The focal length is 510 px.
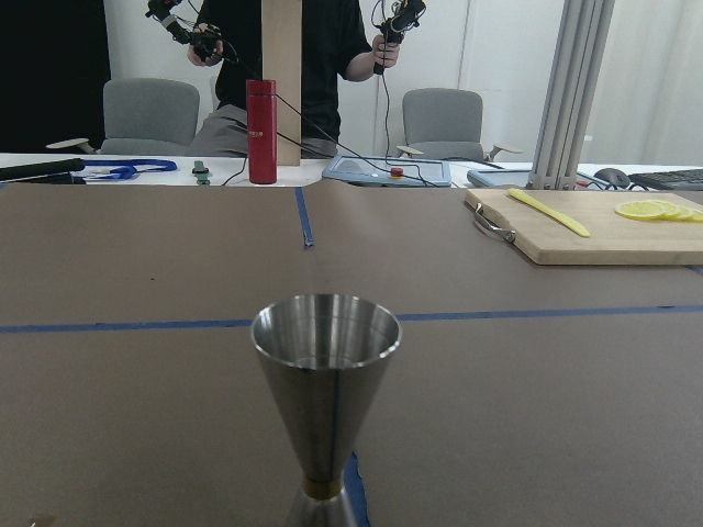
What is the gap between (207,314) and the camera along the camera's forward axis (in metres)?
0.402

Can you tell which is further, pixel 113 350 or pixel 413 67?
pixel 413 67

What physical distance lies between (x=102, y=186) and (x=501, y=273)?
1.805 ft

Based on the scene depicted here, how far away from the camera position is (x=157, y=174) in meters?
1.205

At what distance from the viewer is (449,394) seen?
32.4 centimetres

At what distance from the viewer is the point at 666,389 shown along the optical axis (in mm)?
340

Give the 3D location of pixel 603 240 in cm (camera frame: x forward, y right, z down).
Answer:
(55.4, 27.3, -2.8)

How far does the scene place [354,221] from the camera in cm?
62.7

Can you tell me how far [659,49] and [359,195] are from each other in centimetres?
239.6

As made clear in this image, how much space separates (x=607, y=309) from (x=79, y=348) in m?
0.421

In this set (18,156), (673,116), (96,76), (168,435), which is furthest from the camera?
(673,116)

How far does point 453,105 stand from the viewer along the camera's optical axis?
2.459m

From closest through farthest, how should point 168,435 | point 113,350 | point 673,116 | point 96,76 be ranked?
point 168,435
point 113,350
point 96,76
point 673,116

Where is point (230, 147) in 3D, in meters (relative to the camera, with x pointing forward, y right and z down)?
(1.539, -0.368, -0.358)

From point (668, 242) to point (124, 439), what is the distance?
564 mm

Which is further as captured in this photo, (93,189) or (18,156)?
(18,156)

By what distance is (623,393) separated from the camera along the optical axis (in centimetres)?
33.3

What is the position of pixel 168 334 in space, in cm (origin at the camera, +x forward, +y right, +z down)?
(37.4, -13.4, 5.0)

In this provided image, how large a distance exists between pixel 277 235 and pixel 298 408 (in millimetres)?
425

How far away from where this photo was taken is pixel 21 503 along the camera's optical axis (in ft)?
0.767

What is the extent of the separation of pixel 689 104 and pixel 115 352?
2707mm

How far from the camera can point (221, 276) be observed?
0.468 meters

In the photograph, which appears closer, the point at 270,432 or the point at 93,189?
the point at 270,432
